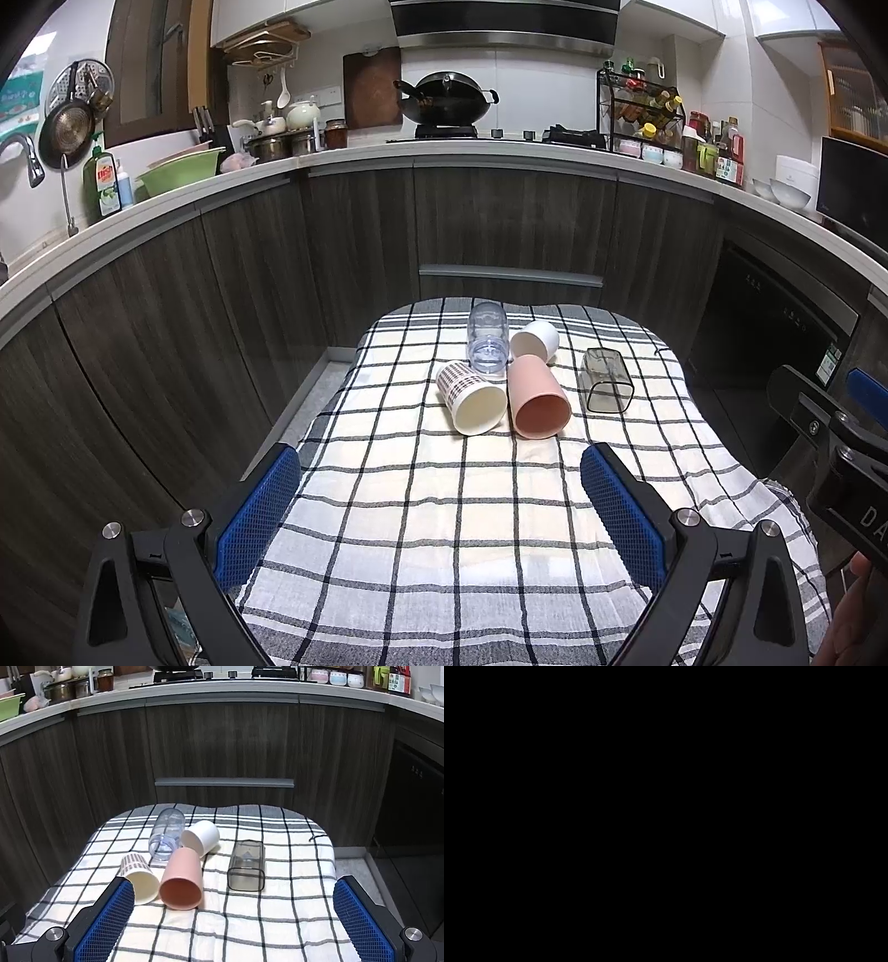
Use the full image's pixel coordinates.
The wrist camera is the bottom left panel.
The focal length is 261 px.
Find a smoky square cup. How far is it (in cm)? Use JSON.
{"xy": [247, 866], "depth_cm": 52.5}
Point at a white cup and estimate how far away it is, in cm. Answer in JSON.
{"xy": [200, 837], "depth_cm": 52.3}
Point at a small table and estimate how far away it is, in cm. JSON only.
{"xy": [322, 846], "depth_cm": 57.5}
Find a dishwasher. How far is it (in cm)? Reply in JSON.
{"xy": [441, 804], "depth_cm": 59.4}
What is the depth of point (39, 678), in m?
1.123
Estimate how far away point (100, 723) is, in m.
0.978
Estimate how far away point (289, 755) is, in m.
1.005
